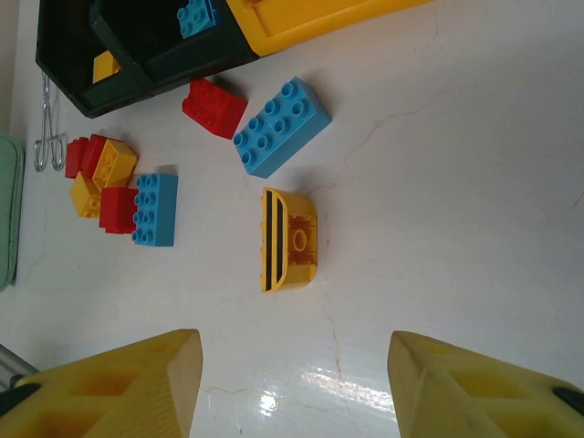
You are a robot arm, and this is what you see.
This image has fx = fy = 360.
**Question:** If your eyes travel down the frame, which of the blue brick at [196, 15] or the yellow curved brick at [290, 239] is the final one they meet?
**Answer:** the yellow curved brick

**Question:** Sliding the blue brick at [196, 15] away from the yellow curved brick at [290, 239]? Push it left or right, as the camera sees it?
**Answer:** left

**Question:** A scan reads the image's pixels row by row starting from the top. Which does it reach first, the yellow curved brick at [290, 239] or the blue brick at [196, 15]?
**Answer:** the blue brick

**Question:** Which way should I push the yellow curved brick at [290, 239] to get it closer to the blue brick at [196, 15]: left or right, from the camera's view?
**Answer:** left

